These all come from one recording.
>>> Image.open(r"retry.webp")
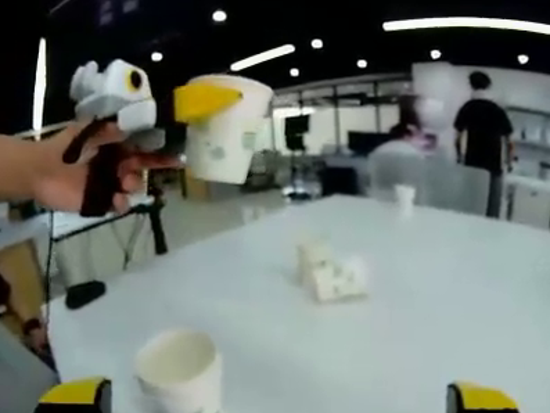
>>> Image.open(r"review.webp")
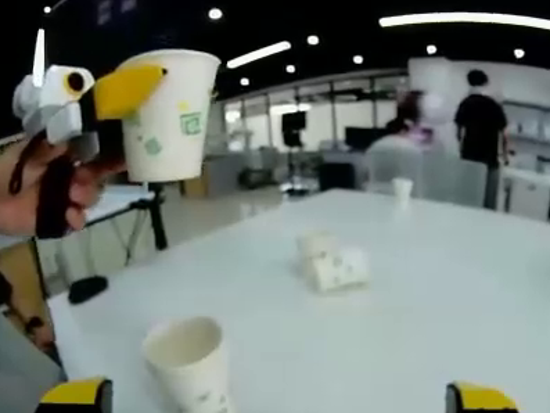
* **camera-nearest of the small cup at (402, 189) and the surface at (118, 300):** The surface at (118, 300)
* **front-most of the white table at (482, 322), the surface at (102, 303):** The white table at (482, 322)
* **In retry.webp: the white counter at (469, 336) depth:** 0.313 m
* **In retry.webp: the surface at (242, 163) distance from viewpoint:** 0.235 m
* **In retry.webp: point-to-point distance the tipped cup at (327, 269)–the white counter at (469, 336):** 0.240 m
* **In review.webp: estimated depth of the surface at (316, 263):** 0.450 m
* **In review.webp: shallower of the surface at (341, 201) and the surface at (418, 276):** The surface at (418, 276)
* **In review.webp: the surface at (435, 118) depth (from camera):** 2.782 m
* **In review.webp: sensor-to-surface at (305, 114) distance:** 4.753 m
